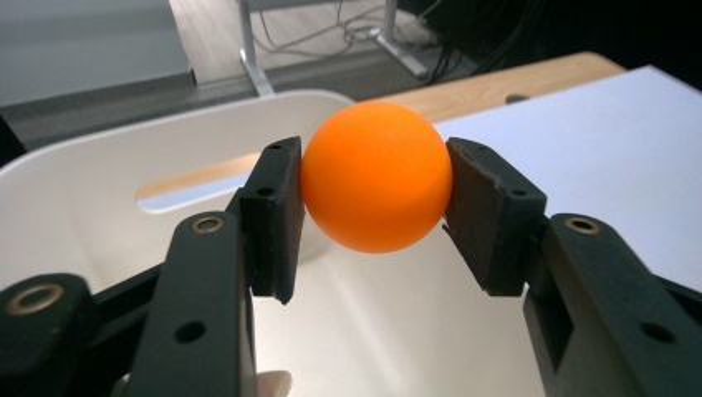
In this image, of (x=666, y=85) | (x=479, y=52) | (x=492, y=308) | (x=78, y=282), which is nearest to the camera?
(x=78, y=282)

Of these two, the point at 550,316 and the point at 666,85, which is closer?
the point at 550,316

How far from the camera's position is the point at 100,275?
0.712ft

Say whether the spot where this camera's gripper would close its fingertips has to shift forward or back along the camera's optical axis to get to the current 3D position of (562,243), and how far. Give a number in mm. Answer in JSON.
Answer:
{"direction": "back", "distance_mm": 38}

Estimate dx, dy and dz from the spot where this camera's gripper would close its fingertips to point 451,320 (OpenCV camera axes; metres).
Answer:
(0.050, 0.070, 0.086)

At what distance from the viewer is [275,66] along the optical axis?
184.3 cm

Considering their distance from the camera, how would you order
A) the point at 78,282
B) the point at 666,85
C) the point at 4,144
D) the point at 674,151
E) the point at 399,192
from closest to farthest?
the point at 78,282 < the point at 399,192 < the point at 674,151 < the point at 666,85 < the point at 4,144

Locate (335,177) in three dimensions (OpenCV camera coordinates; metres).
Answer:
(-0.004, -0.006, 0.098)

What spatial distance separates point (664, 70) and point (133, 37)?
195.2 centimetres

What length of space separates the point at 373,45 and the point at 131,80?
4.134 feet

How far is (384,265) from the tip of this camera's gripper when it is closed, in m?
0.14

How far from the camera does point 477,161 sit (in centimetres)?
9.3

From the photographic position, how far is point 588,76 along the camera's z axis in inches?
23.61

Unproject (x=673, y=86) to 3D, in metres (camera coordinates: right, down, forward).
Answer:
(0.497, -0.173, 0.551)

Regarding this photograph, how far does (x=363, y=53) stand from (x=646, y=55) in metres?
1.26

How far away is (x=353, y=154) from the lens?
97mm

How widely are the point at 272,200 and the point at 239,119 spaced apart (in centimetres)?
14.3

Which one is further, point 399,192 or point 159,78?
point 159,78

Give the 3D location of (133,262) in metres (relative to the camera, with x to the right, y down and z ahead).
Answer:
(-0.139, 0.041, 0.228)

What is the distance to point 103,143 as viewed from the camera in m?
0.18

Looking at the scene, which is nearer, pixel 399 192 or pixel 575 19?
pixel 399 192

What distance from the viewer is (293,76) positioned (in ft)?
5.87

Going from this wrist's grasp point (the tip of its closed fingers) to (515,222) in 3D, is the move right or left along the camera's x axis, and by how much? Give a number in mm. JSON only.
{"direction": "right", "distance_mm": 32}

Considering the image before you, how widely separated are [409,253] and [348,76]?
5.689ft

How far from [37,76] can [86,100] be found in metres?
0.17

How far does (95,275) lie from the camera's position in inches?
8.44

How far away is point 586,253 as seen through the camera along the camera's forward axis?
67 mm
